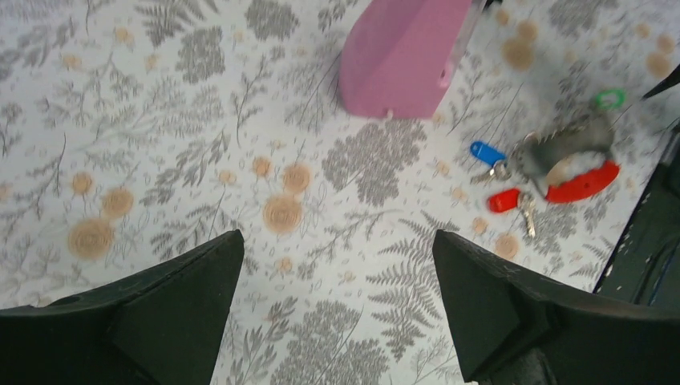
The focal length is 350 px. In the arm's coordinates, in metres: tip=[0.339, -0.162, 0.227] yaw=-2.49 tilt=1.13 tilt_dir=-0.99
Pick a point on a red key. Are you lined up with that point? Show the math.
Red key: pixel (503, 200)
Spot straight below the gripper: (308, 265)
Offset right in the picture ≈ 0.223 m
Offset up in the picture ≈ 0.074 m
Picture right, in the arm's axes = (cos(yaw), sin(yaw)) = (cos(-2.49), sin(-2.49)) = (-0.795, -0.606)
Picture up, in the arm's axes = (-sin(yaw), cos(yaw)) = (0.606, -0.795)
Move = offset right × picture right + offset up × picture up = 0.223 × (-0.795, -0.606) + 0.074 × (0.606, -0.795) = (-0.132, -0.194) m
New position = tip + move = (0.339, -0.162) + (-0.132, -0.194) = (0.207, -0.356) m
Distance to move = √((-0.132)² + (-0.194)²) = 0.235 m
Lined up (within 0.02 m)? 0.235 ≥ 0.02, so no
